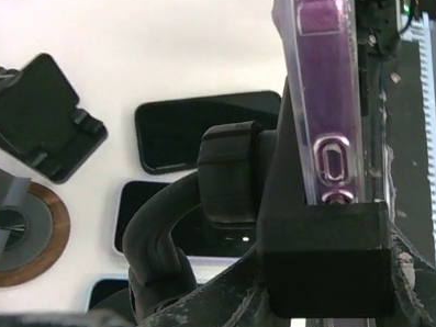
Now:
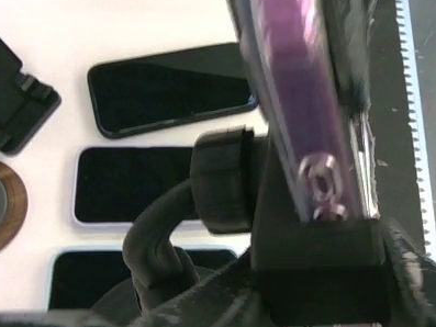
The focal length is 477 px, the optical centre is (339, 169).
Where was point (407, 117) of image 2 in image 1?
[427, 171]
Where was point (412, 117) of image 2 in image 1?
[431, 172]
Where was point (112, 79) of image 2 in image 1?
[157, 118]
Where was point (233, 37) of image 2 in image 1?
[270, 84]
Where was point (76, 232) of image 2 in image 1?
[114, 260]
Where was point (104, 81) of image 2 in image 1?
[150, 120]
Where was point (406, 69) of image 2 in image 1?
[428, 126]
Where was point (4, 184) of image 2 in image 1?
[51, 211]
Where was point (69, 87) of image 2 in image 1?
[117, 123]
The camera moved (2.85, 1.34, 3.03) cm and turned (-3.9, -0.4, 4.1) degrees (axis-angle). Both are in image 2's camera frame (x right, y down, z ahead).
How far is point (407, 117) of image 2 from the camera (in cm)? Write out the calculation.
Same point in image 1: (427, 171)
Lens distortion: small
Without the rotation = (427, 171) rotated by (3.9, 0.4, -4.1) degrees = (429, 132)
Disparity in x = 429 - 407 = 22 px
Pixels from centre = 429 - 339 = 90 px
Depth = (focal length · move right - pixels from centre · move ahead) / disparity = (477 · 2.85 - 90 · 3.03) / 22 = (1359.45 - 272.7) / 22 = 1086.75 / 22 = 49.4 cm
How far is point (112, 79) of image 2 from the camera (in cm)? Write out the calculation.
Same point in image 1: (157, 118)
Lens distortion: small
Without the rotation = (157, 118) rotated by (3.9, 0.4, -4.1) degrees = (155, 98)
Disparity in x = 155 - 112 = 43 px
Pixels from centre = 155 - 339 = -184 px
Depth = (focal length · move right - pixels from centre · move ahead) / disparity = (477 · 2.85 - (-184) · 3.03) / 43 = (1359.45 - (-557.52)) / 43 = 1916.97 / 43 = 44.6 cm
